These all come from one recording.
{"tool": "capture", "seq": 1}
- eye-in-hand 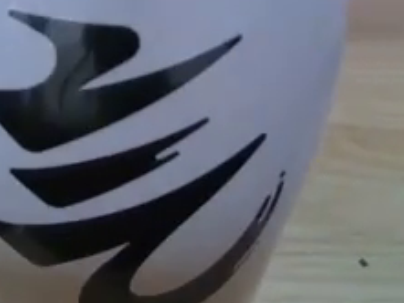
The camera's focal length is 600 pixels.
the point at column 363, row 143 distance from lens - 26.4cm
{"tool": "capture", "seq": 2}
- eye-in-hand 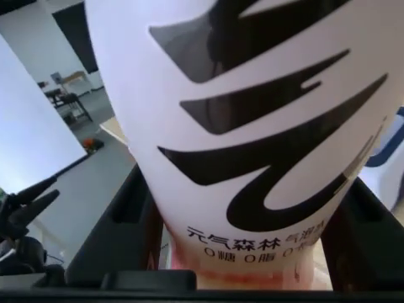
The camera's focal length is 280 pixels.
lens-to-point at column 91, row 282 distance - 6.5cm
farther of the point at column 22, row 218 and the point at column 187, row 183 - the point at column 22, row 218
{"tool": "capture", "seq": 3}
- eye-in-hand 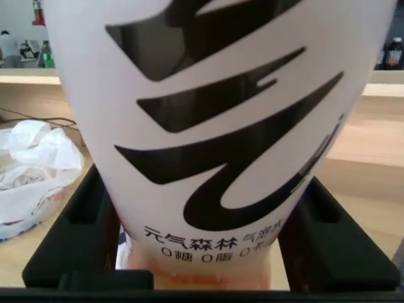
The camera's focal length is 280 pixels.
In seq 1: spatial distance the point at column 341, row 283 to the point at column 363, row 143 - 7.3cm
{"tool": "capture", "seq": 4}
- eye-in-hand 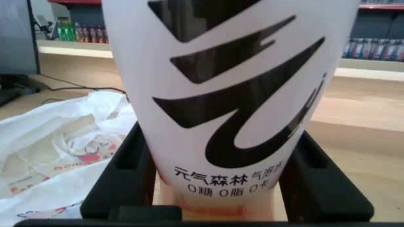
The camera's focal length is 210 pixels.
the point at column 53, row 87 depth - 75.0cm
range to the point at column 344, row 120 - 54.4cm
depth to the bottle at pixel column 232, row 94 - 5.4cm
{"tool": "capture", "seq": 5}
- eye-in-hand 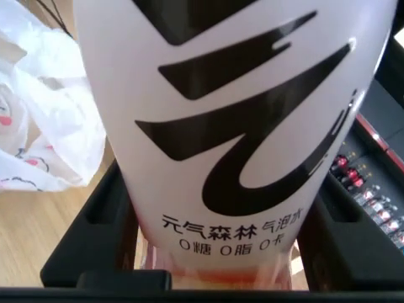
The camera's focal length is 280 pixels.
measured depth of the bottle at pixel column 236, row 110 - 5.2cm
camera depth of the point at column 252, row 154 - 5.8cm
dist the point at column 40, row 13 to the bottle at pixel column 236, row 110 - 70.9cm
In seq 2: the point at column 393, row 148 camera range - 23.3cm
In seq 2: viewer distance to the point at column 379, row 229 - 7.4cm
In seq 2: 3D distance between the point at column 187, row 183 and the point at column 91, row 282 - 3.2cm
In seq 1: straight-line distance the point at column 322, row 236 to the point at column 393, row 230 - 2.7cm
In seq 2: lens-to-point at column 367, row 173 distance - 22.8cm
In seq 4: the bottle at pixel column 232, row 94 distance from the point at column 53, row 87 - 88.6cm
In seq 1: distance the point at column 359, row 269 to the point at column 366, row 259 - 0.5cm
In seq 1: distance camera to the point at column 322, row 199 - 24.2cm
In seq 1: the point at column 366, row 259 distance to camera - 22.2cm
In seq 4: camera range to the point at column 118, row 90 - 69.2cm
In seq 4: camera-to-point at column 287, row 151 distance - 7.5cm
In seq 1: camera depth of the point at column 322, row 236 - 22.9cm
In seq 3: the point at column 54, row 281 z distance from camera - 6.1cm
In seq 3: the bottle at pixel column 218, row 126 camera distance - 5.4cm
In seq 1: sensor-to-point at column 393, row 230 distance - 23.1cm
